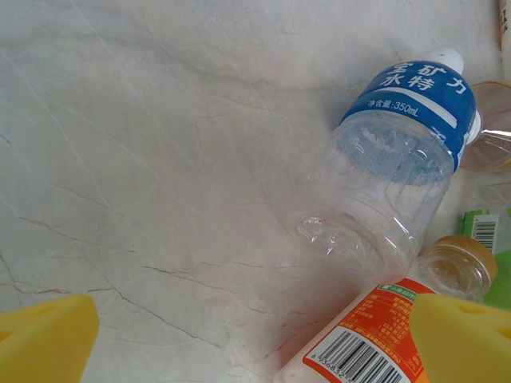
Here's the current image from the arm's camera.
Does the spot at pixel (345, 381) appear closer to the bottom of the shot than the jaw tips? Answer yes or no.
Yes
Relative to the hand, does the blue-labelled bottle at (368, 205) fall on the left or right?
Right
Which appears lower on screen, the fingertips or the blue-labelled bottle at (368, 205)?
The fingertips
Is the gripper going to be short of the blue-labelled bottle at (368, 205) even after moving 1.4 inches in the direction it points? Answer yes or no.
Yes
